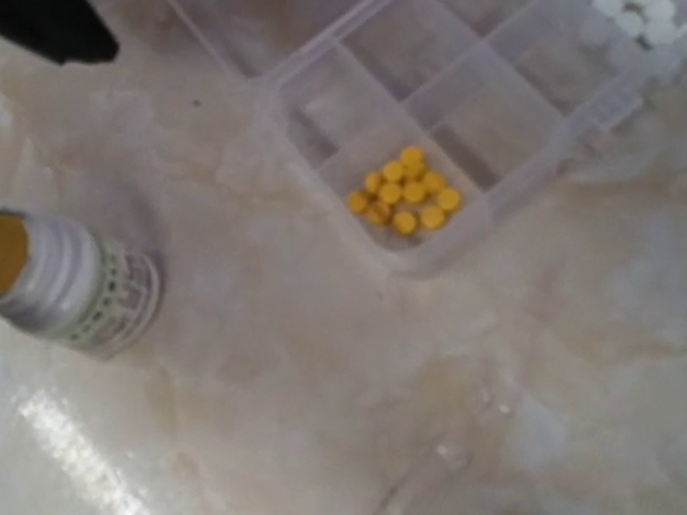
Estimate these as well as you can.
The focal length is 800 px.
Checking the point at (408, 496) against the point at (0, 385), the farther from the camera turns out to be the point at (0, 385).
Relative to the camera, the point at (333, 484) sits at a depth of 18.0 cm.
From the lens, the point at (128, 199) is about 22.1 cm away.
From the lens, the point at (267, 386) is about 19.2 cm away.
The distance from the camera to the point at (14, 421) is 20.6 cm.
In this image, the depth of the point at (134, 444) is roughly 19.5 cm.
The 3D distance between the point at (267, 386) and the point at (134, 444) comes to 3.8 cm.
